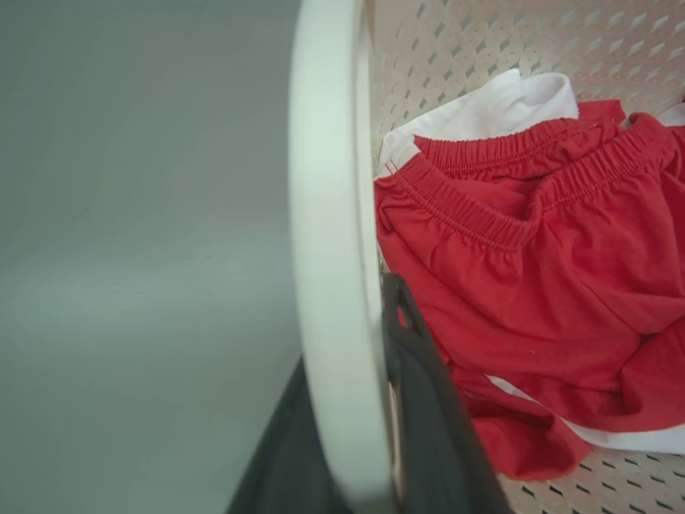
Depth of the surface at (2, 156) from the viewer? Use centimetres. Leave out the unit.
33
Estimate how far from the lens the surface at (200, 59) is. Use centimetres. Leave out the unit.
33
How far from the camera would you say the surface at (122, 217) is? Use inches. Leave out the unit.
12
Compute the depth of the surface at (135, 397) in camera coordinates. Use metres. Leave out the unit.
0.26
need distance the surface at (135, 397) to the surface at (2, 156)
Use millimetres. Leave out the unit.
259
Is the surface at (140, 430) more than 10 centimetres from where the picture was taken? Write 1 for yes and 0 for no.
1
